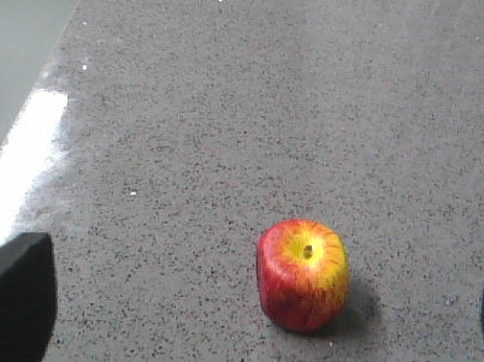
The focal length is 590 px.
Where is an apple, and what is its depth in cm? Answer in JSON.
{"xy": [302, 269], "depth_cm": 39.9}
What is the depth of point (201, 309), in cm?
44.0
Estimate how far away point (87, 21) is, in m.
0.757
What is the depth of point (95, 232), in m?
0.488
